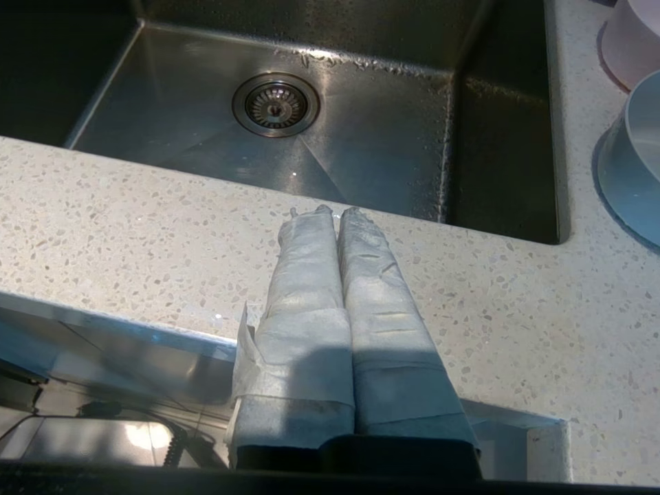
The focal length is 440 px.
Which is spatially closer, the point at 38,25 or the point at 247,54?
the point at 38,25

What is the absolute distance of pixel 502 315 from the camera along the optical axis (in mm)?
255

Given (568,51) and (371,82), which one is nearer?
(568,51)

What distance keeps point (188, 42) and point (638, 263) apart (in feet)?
2.06

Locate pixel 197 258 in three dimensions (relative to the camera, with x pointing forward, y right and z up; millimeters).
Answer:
(246, -75, -6)

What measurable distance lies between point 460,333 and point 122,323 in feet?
0.60

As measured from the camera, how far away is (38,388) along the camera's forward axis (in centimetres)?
93.2

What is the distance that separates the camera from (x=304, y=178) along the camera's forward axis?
556 millimetres

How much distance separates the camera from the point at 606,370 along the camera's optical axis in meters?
0.24

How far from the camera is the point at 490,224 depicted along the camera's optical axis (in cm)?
41.7

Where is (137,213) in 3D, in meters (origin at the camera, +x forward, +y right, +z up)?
(0.256, -0.115, 0.020)

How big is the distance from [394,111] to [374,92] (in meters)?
0.04

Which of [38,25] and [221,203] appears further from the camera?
[38,25]

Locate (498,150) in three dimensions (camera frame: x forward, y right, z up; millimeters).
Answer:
(440, 160, 92)

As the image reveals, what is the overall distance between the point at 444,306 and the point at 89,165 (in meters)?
0.23

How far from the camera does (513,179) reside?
0.39 meters

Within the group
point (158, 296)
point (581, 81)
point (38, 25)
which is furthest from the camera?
point (38, 25)

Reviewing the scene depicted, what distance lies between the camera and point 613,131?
0.29 meters

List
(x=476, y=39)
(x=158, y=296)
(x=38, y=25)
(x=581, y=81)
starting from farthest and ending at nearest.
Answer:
(x=476, y=39)
(x=38, y=25)
(x=581, y=81)
(x=158, y=296)

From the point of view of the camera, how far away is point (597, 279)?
0.27 meters

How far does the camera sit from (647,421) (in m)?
0.23

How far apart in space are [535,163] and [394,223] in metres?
0.15

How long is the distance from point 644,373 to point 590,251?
2.87 inches
